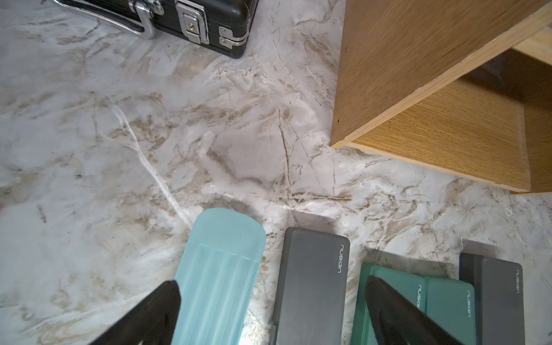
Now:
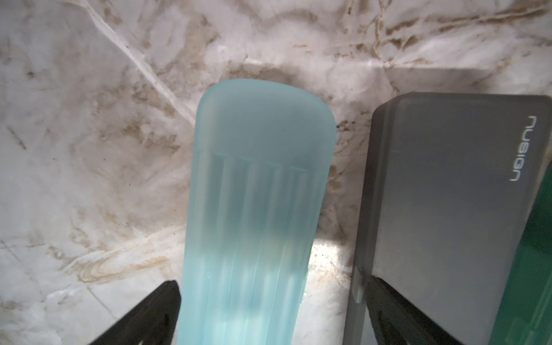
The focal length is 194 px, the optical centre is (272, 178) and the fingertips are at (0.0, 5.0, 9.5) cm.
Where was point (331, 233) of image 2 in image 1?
[260, 299]
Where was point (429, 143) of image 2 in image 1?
[305, 251]
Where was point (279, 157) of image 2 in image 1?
[236, 250]
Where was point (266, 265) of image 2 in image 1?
[219, 315]
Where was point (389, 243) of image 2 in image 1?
[288, 303]
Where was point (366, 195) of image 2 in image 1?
[280, 275]
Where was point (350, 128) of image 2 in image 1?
[274, 236]
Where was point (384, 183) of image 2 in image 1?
[286, 269]
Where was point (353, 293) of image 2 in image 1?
[270, 342]
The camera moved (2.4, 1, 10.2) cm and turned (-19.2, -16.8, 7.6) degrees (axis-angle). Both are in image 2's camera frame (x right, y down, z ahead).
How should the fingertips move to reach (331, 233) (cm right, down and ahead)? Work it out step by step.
In image 1: (260, 299)
Lens distortion: small, but non-square pixels can throw off triangulation
Depth by eye ≈ 12.7 cm
Right of the camera ≈ 3.9 cm
Down from the camera ≈ 3.4 cm
Offset = (right, down, depth) − fingertips = (3.9, 3.4, 12.7) − (0.0, 5.0, 9.5) = (3.9, -1.6, 3.2) cm
Is that point where the fingertips would close? no
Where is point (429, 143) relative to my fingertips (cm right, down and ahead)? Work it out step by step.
In image 1: (305, 251)
Lens distortion: small
Corrected for the turn = (305, 251) rotated by (19.2, 16.8, -7.6) degrees = (370, 177)
Parallax in x = 370 − 429 = -59 px
Pixels from centre = 370 − 272 = 98 px
Depth = (focal length × move right − pixels from centre × move ahead) / parallax = (194 × 2.4 − 98 × 10.2) / (-59) = (465.6 − 999.6) / (-59) = -534 / (-59) = 9.1 cm
Right of the camera = (x − centre x) × depth / focal length = (429 − 272) × 9.1 / 194 = 7.4 cm
Down from the camera = (y − centre y) × depth / focal length = (143 − 178) × 9.1 / 194 = -1.6 cm
Offset = (right, down, depth) − fingertips = (7.4, -1.6, 9.1) − (0.0, 5.0, 9.5) = (7.4, -6.6, -0.4) cm
Is that point where the fingertips would close? no
